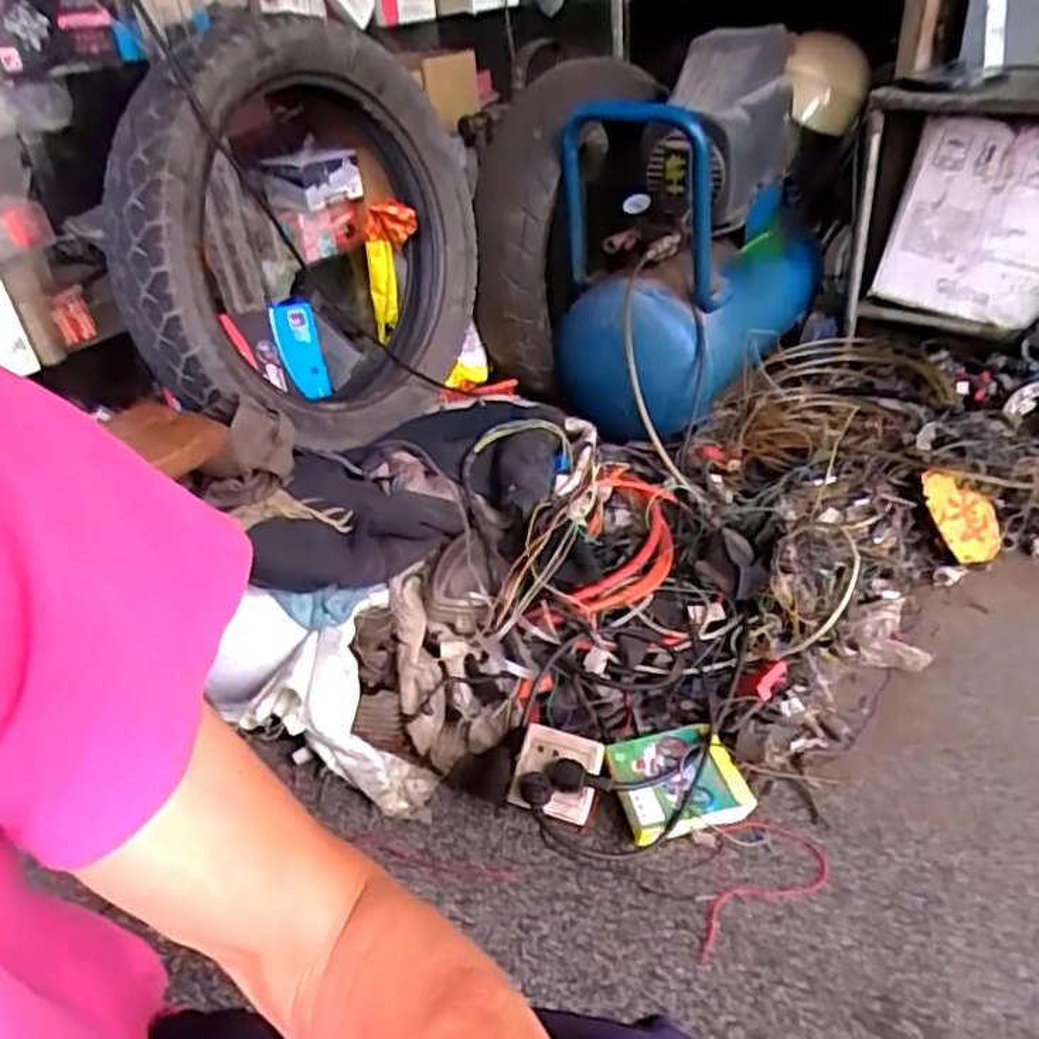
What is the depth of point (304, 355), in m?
1.216
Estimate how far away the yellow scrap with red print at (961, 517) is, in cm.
114.2
